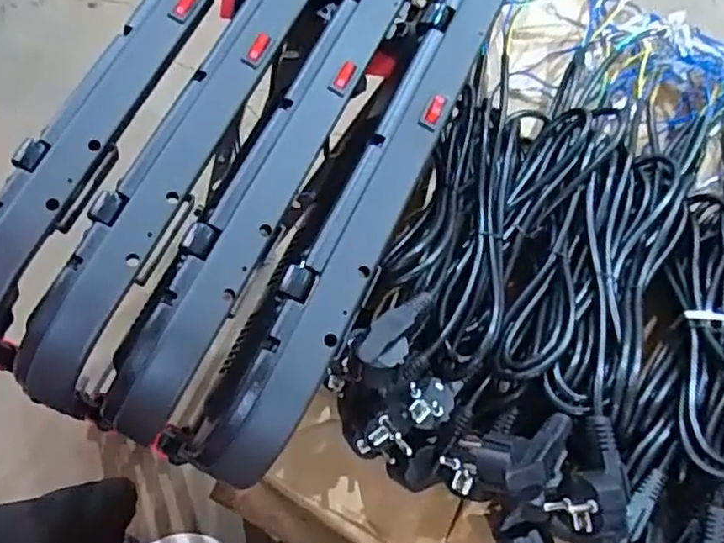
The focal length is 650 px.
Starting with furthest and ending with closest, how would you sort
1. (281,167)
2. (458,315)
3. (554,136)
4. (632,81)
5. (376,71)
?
(376,71) > (632,81) > (554,136) > (458,315) > (281,167)

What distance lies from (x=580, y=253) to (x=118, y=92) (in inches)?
14.40

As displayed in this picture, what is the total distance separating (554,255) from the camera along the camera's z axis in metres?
0.520

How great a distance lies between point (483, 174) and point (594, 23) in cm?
20.9

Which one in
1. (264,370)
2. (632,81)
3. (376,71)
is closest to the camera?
(264,370)

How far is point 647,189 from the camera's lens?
0.575 meters

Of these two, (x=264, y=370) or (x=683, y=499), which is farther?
(x=683, y=499)

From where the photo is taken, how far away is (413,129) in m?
0.467

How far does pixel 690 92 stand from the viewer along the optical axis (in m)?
0.634

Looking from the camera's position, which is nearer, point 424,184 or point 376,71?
point 424,184

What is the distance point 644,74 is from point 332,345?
0.409 m

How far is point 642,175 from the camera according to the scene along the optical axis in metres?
0.578

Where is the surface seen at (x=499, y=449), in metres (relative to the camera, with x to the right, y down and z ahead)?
(0.080, 0.108, 0.422)

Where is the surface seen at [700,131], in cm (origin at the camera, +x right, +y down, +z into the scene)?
(29.2, -12.5, 62.1)

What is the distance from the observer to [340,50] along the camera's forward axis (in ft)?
1.574

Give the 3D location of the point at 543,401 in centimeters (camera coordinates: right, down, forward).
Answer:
(12.1, 8.8, 47.6)

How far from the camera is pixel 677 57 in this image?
2.047ft

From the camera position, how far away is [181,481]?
1.343 meters

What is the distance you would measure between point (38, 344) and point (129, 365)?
0.205 ft

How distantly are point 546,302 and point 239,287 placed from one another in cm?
24.4

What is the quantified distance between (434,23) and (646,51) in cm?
23.2

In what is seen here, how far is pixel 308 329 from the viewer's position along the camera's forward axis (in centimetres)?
40.9
